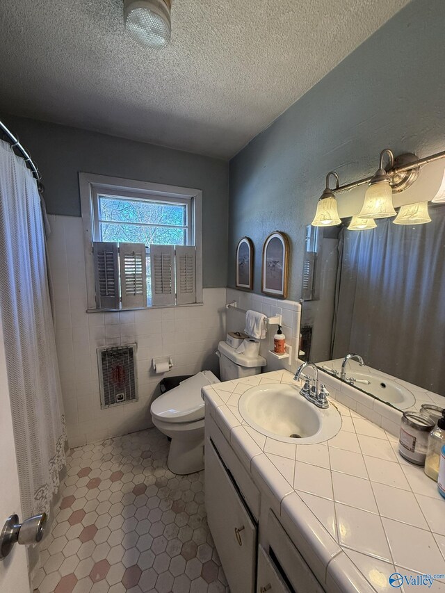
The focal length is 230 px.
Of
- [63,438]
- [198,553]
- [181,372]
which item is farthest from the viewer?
[181,372]

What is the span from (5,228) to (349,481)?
149cm

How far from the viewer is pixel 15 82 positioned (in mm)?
1188

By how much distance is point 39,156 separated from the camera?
5.02 ft

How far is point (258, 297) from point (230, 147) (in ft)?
3.94

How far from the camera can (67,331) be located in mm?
1679

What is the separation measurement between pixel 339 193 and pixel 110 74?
125 centimetres

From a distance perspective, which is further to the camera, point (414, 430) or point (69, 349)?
point (69, 349)

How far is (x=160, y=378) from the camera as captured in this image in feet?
6.61

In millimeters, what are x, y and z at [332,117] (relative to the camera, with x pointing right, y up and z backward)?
(526, 856, -1108)

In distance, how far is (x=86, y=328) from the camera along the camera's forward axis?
5.69 ft

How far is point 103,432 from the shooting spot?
6.18ft

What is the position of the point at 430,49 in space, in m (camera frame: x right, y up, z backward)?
(0.68, 0.81, -0.76)

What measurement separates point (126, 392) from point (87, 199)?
1508mm

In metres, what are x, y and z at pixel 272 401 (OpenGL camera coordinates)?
(0.25, -0.52, -1.15)

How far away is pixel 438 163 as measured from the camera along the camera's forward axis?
2.45 ft

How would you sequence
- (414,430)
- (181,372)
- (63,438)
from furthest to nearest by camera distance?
(181,372)
(63,438)
(414,430)

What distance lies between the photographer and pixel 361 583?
443 millimetres

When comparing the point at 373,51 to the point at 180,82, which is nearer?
the point at 373,51

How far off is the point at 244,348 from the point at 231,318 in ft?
1.60

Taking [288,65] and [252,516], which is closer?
[252,516]

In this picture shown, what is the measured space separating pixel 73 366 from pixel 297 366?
5.21 feet

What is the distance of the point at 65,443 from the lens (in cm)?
173
